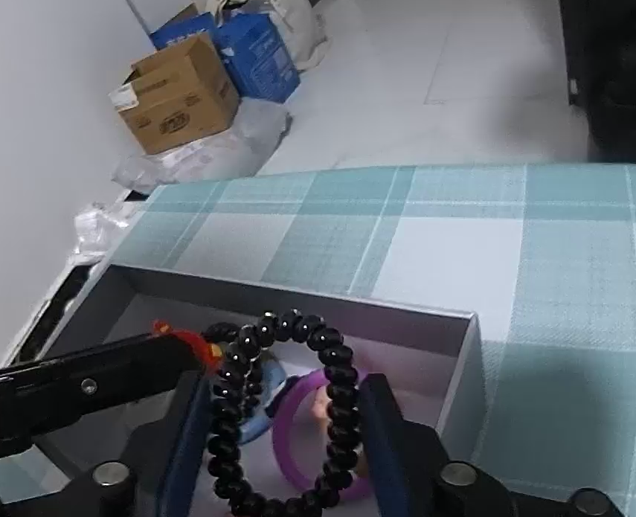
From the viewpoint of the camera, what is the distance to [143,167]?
1120 millimetres

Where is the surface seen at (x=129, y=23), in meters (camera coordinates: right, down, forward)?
(-0.544, -0.699, 1.142)

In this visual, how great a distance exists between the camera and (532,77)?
105.1 centimetres

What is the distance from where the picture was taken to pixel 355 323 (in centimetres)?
16.0

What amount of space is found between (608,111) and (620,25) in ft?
0.300

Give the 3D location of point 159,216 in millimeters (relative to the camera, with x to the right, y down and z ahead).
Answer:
(-128, -35, 355)

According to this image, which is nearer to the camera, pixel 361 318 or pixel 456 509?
pixel 456 509

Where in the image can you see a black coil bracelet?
(280,419)

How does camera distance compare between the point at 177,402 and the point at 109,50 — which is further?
the point at 109,50

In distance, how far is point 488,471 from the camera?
0.490 ft

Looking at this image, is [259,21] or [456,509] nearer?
[456,509]

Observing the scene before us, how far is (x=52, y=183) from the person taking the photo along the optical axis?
3.278ft

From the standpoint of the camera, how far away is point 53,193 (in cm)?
100.4

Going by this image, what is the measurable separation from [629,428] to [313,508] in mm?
123

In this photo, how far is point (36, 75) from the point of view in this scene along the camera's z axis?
2.995 ft

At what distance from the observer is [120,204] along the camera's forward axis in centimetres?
107.4

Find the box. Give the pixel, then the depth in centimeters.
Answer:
(465,367), 11.7 centimeters

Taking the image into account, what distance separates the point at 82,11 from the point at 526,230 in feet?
4.135

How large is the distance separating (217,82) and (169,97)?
0.413 ft
